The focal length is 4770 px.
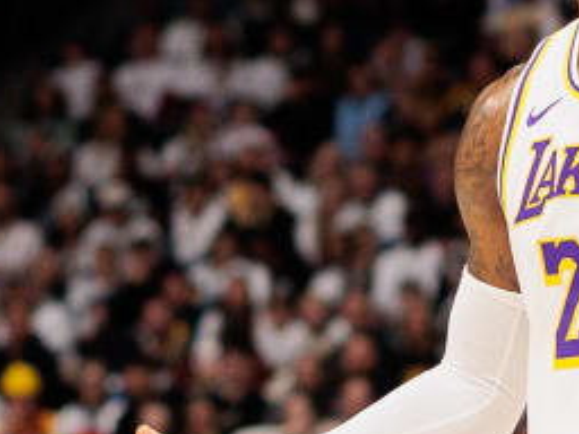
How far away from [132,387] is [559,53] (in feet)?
64.0

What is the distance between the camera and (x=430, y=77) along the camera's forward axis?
110ft

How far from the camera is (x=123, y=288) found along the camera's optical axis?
3215 centimetres

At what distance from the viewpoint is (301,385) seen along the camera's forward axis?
92.8 feet

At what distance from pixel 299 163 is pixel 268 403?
562 cm

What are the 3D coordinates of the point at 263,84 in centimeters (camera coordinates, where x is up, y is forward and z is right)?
(100, 3593, -20)

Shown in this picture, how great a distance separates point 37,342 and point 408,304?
3801 millimetres

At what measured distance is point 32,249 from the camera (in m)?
34.3

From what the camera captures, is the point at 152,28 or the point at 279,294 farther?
the point at 152,28

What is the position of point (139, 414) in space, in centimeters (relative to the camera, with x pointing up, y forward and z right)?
(-120, 2904, -91)

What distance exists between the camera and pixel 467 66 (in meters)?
34.6

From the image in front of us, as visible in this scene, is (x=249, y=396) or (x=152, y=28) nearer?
(x=249, y=396)

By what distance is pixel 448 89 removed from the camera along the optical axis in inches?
1322

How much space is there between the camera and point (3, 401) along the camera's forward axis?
31.0 m

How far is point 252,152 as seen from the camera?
108ft

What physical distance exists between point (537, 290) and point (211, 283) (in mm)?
22310

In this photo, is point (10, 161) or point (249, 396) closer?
point (249, 396)

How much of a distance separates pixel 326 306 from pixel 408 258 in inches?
25.0

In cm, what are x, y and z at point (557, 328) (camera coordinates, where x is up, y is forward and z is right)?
(-22, 947, 53)

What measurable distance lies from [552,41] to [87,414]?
2000cm

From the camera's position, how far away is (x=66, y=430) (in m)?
30.1
